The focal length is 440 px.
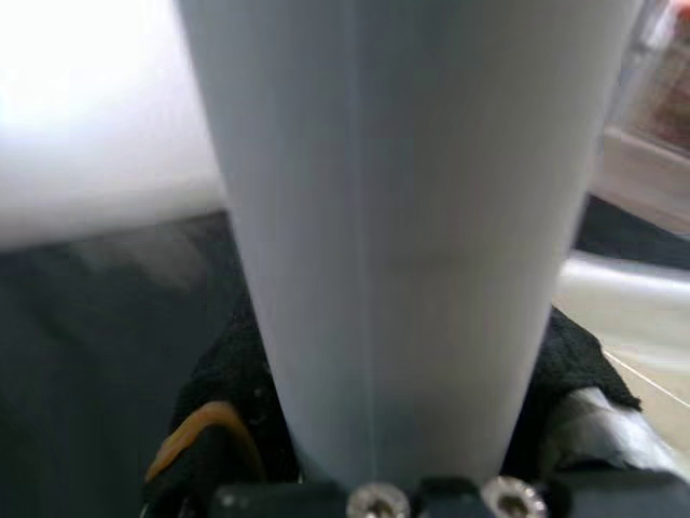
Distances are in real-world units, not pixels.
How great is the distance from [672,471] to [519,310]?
0.032m

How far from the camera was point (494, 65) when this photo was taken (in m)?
0.042

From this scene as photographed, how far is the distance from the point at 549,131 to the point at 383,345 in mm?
33

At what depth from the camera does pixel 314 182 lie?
4.9 centimetres

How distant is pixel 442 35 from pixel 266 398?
2.08 inches

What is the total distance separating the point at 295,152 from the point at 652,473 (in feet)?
0.211

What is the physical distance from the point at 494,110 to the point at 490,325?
0.094 feet

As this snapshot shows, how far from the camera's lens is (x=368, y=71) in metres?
0.042

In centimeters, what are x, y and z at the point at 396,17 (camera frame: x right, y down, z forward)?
(0.5, -2.2, 4.0)

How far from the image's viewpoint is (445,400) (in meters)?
0.065

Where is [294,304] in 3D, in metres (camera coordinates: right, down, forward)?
(-0.007, 0.007, 0.060)

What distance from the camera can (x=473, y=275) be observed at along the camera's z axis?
5.4 centimetres

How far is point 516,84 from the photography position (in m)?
0.043

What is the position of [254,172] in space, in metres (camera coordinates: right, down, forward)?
(-0.011, -0.010, 0.053)

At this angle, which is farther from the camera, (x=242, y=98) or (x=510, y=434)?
(x=510, y=434)

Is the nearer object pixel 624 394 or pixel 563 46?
pixel 563 46

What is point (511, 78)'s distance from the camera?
4.3 cm

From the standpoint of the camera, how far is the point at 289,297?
0.198ft

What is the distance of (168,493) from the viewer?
63mm

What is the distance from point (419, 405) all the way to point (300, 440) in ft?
0.061
